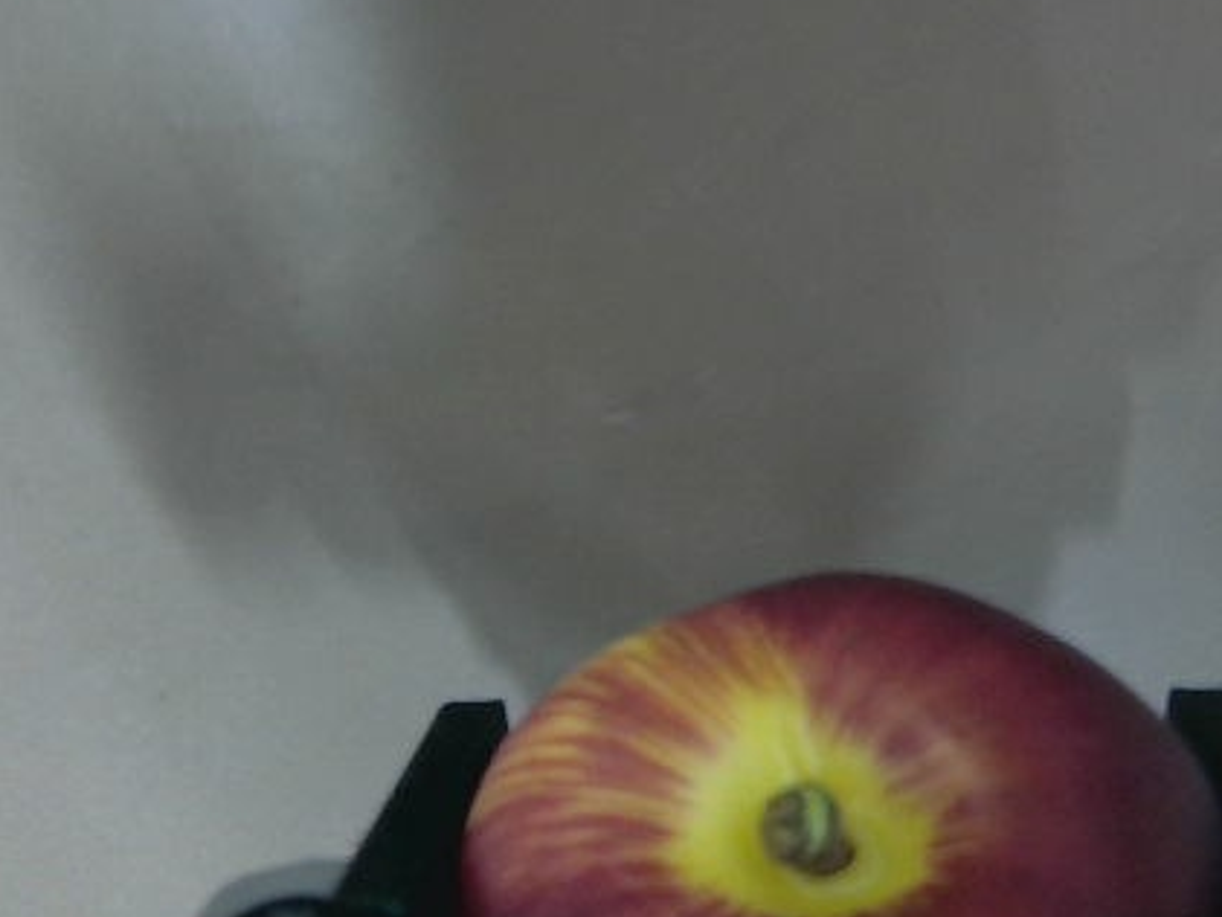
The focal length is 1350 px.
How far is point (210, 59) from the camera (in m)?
0.155
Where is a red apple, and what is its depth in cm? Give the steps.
Location: (822, 761)
Endpoints: (494, 763), (1191, 763)
Size in pixels = 1191 - 494 = 697 px
Real size: about 6.6 cm
Depth = focal length * real size / size in pixels = 1350 * 6.6 / 697 = 12.8 cm
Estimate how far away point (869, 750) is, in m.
0.121
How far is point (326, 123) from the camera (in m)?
0.159
